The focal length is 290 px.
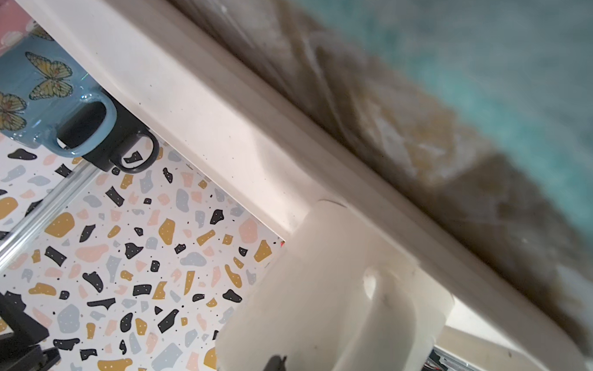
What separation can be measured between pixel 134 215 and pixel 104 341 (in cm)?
29.2

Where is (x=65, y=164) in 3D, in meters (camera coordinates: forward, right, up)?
(0.793, -0.558, 0.044)

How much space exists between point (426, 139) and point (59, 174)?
3.113 feet

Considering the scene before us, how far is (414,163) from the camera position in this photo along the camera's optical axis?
0.068 m

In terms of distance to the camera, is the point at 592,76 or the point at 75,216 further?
the point at 75,216

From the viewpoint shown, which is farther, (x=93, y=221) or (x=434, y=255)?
(x=93, y=221)

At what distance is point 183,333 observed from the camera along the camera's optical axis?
755 millimetres

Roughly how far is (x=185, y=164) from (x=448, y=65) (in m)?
0.871

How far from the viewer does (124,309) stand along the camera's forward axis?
76.9 centimetres

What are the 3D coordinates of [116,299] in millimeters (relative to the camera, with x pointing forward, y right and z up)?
(774, -441, -270)

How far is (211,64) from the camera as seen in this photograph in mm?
82

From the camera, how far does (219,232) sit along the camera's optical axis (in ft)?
2.654

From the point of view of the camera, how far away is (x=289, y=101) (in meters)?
0.090

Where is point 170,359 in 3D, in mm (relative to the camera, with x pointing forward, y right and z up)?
(742, -306, -403)

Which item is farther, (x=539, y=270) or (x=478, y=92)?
(x=539, y=270)

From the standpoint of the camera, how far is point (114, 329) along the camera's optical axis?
2.492ft

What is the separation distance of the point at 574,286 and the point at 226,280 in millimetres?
791

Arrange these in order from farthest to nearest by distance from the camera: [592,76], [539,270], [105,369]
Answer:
[105,369]
[539,270]
[592,76]

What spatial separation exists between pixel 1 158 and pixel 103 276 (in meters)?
0.308

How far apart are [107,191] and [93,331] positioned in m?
0.327

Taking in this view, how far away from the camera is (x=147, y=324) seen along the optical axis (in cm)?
76.1

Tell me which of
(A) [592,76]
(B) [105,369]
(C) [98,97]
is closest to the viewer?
(A) [592,76]

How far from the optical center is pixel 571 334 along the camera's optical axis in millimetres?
75
